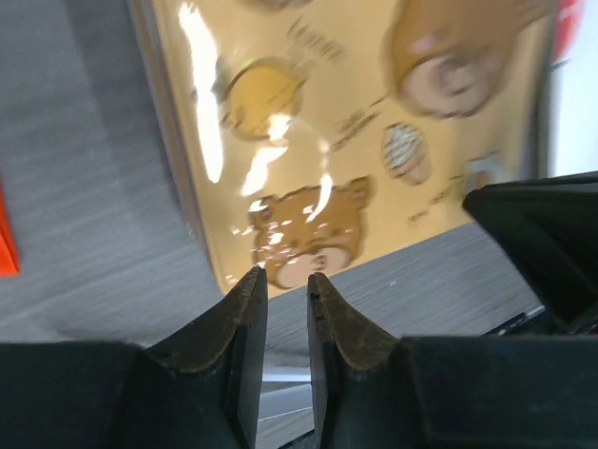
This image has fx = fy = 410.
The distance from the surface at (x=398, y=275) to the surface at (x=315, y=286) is 22.2 cm.
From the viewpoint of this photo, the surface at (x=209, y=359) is 6.9 cm away.
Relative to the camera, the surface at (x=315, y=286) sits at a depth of 12.1 cm.
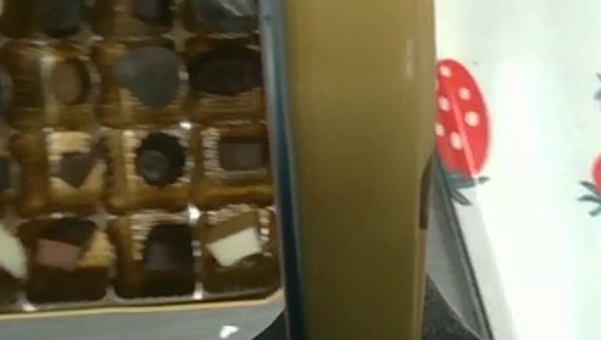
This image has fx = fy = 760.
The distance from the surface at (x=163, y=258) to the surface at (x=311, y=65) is 34.6 cm.
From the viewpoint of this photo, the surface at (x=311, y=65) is 6.3 cm away.
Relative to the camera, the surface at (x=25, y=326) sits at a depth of 44.1 cm.
